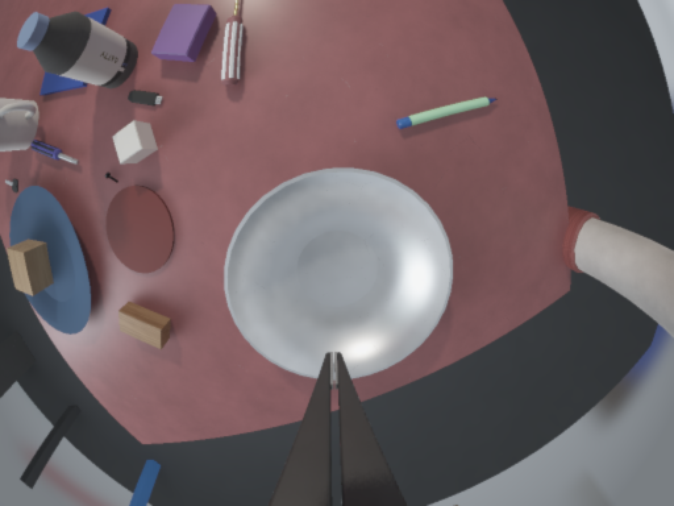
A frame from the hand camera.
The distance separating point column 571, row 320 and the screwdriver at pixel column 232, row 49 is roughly 2557 millimeters.
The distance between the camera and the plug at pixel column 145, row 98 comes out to 192 millimeters.
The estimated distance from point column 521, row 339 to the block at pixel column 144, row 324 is 2080 millimeters.
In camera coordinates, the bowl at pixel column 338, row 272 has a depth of 266 millimeters.
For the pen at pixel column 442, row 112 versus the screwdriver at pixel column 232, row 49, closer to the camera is the screwdriver.
